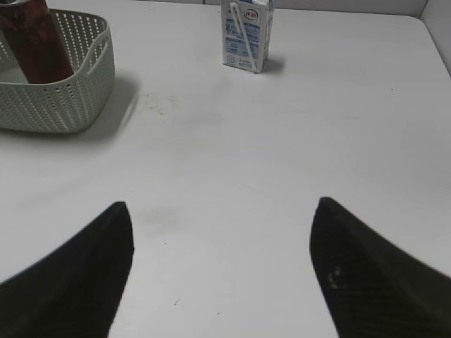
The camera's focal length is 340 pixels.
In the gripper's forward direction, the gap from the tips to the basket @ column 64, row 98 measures 26.5 centimeters.
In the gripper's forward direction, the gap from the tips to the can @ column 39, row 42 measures 29.6 centimeters.
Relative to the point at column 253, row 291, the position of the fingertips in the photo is higher.
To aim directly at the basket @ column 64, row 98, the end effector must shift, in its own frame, down.
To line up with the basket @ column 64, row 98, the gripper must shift left.
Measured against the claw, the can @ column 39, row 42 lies left.
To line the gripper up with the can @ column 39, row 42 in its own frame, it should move 19.2 centimeters to the left and 3.0 centimeters up.
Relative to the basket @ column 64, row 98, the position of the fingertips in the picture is lower.
